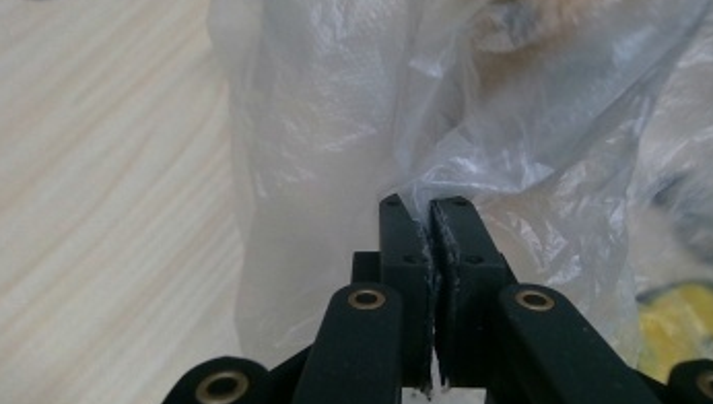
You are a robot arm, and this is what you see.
sensor-to-point at (297, 233) distance (cm): 19.6
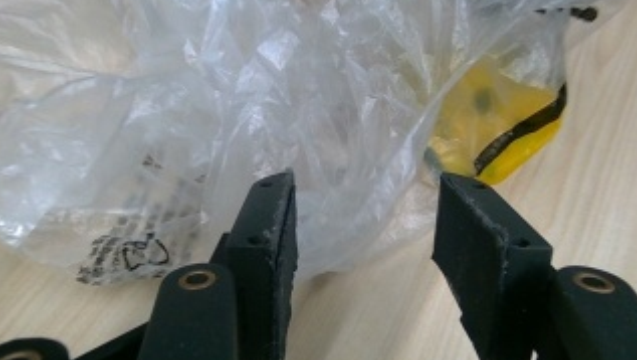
sensor-to-yellow packet near (507, 125) distance (cm): 16.1
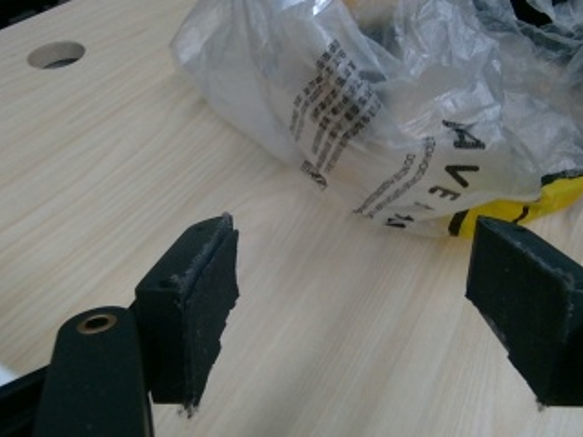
sensor-to-point at (514, 51) distance (cm): 29.9
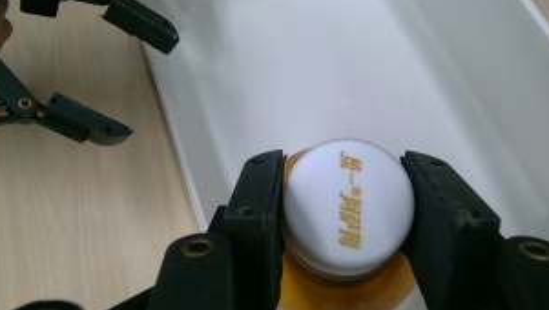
sensor-to-white cap near (347, 203) distance (cm): 8.3
